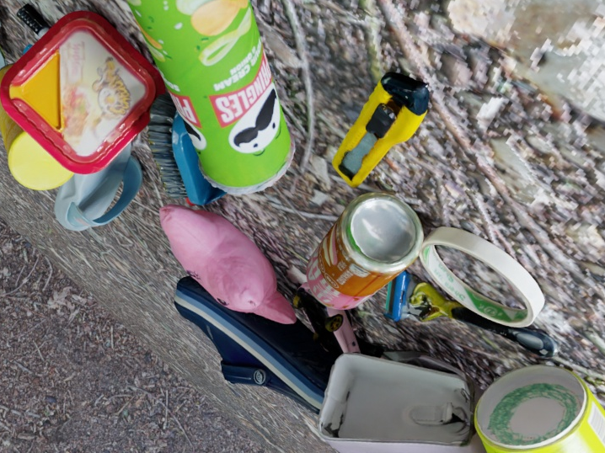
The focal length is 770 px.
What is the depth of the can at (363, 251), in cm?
58.3
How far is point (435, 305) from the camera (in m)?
0.562
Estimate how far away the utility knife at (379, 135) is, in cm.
47.9
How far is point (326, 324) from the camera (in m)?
0.783
